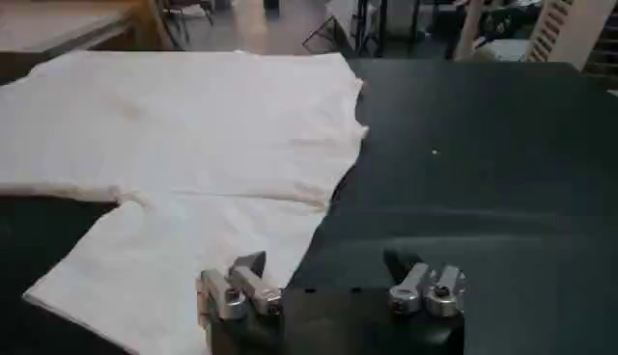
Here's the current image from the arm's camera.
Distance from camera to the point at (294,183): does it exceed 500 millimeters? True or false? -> False.
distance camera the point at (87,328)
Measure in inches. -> 9 inches.
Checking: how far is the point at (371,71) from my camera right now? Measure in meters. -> 0.61 meters.
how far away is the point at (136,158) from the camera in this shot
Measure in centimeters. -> 39 centimeters.
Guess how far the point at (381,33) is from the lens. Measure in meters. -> 2.12 meters.
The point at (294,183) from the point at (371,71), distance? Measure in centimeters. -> 37 centimeters.
